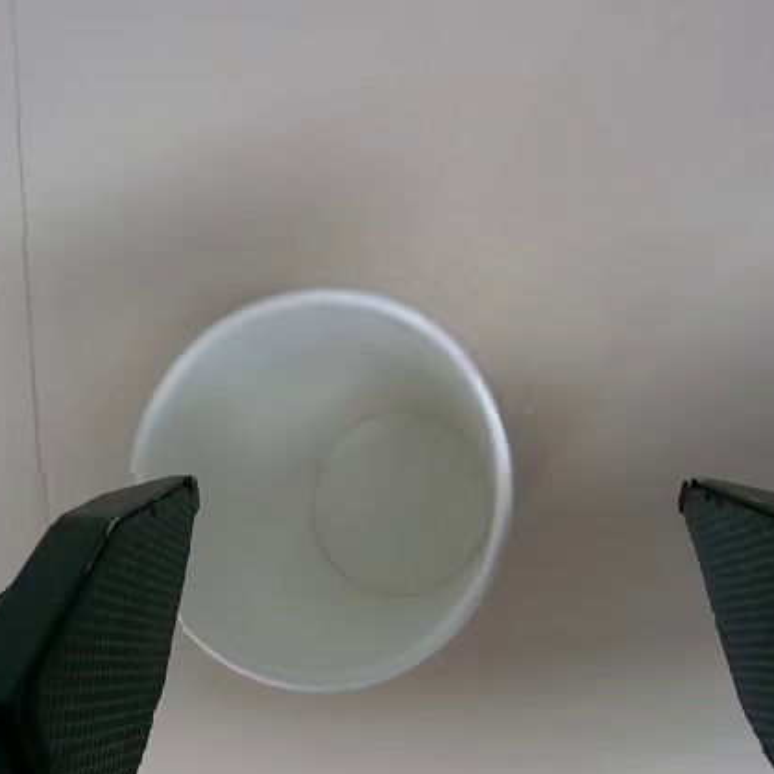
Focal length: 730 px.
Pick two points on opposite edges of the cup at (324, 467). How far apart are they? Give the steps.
Physical size: about 7.8 cm
Edges: (270, 299), (391, 676)
Apparent size = sqrt((391 - 270)^2 + (676 - 299)^2) = 396 px
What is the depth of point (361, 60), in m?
0.231
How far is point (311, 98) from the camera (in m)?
0.235
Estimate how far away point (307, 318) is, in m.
0.156
